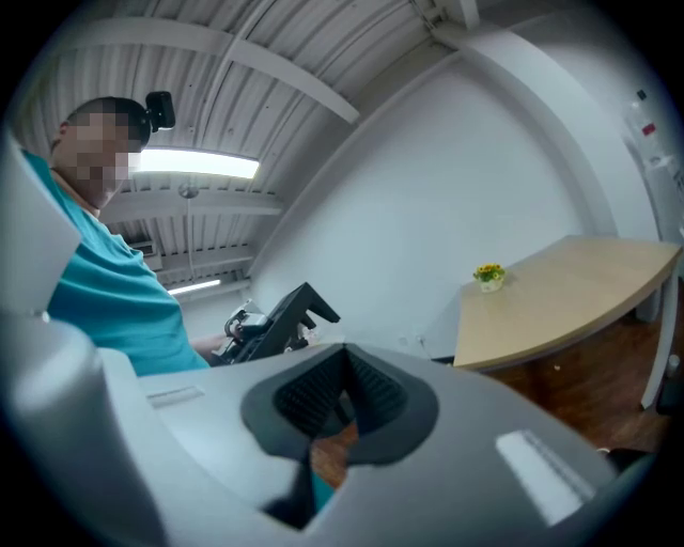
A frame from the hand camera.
How far away from the viewer does the surface at 358,267 sit? Round it.
Answer: Approx. 1.7 m.
Find the distance between the surface at 330,126 and the camera. Round it.
Answer: Approx. 1.4 m.
I'd like to know the distance between the surface at 475,166 and the surface at 285,178. Round it.
Answer: Approx. 2.1 m.
From where this photo was taken, how far away is the surface at 362,157? Round it.
Answer: Approx. 1.4 m.
If you measured straight from the surface at 330,126 to the surface at 358,267 with a ruler, what would you get? Round it.
Answer: Approx. 1.5 m.
